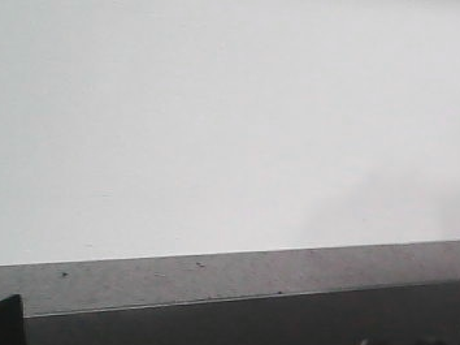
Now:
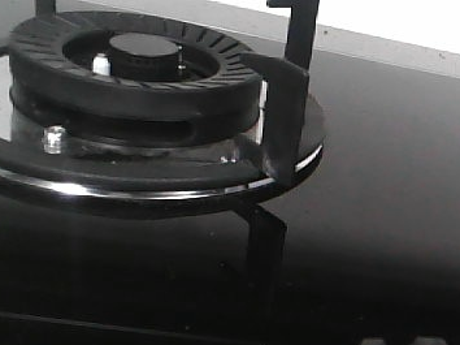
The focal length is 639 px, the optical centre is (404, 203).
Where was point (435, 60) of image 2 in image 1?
[192, 274]
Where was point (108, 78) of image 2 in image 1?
out of view
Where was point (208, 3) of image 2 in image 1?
out of view
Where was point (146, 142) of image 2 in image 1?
out of view
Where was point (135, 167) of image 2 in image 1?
out of view
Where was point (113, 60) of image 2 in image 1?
out of view
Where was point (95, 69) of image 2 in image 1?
out of view
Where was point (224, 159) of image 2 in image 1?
out of view
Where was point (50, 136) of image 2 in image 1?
out of view
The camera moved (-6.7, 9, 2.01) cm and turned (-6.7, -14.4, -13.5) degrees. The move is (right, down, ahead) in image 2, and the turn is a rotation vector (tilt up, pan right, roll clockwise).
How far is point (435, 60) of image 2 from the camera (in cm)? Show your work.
Same point in image 1: (192, 274)
Lens distortion: small
With the camera's turn undone = (192, 274) rotated by (6.7, 14.4, 13.5) degrees = (357, 167)
Disparity in y = 167 - 60 = 107 px
Pixels from centre = 167 - 203 = -36 px
Depth = (focal length * move down - pixels from centre * move ahead) / disparity = (639 * 9 - (-36) * 2.01) / 107 = (5751 - (-72.36)) / 107 = 5823.36 / 107 = 54.4 cm
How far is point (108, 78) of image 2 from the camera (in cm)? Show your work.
Same point in image 1: out of view, so can't triangulate
Depth: about 27.4 cm
